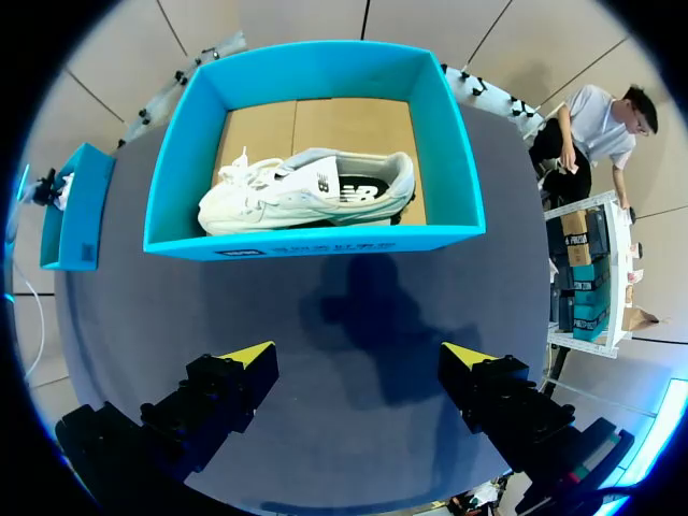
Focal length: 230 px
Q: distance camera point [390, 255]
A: Point [390, 255] sits about 13.2 in away.
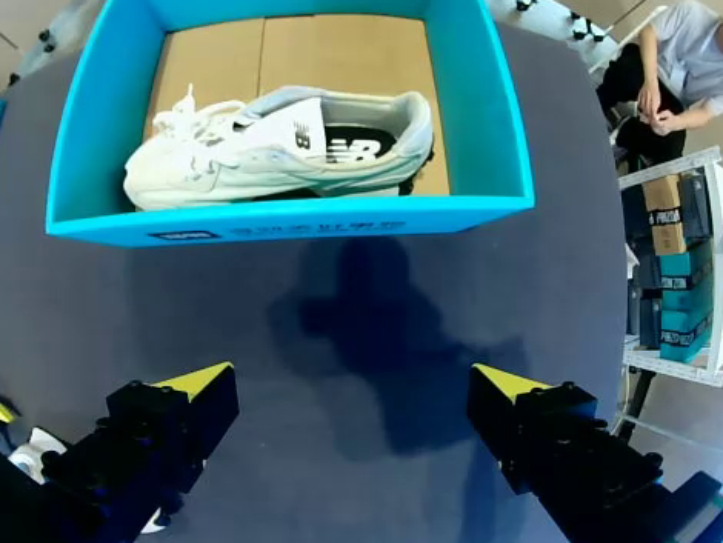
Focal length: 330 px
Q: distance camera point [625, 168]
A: Point [625, 168] sits about 49.8 in away.
